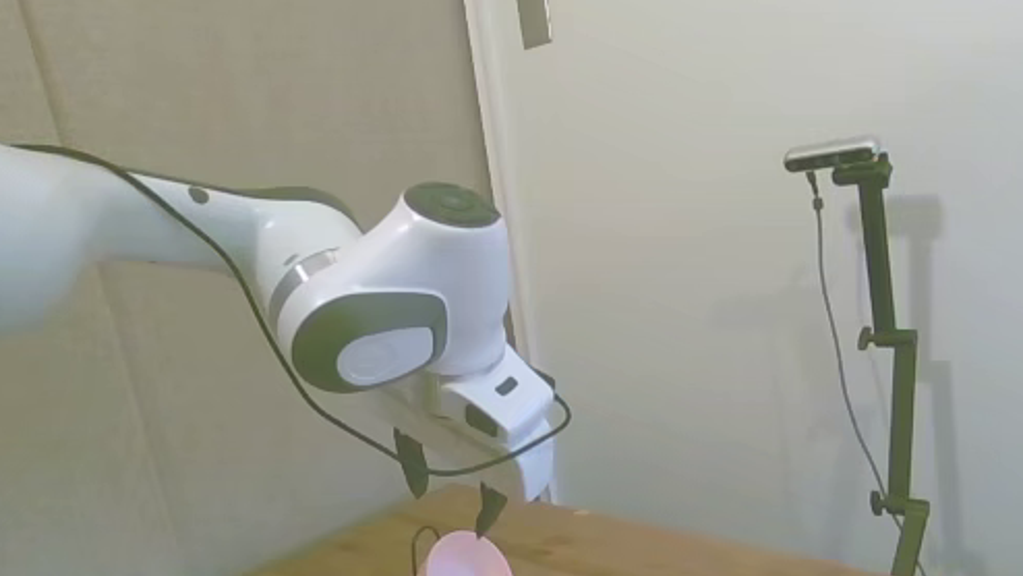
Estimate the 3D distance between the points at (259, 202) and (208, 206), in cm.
4.3
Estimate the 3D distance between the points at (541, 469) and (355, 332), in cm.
21.5
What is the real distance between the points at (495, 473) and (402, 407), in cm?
10.8
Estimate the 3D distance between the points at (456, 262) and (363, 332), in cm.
8.2
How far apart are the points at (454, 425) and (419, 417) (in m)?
0.041
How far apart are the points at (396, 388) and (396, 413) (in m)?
0.028
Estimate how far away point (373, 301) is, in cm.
54.8
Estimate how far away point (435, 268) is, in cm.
56.7
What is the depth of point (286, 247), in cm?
58.1
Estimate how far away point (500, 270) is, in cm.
59.8
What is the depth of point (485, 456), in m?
0.700
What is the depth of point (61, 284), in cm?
43.8
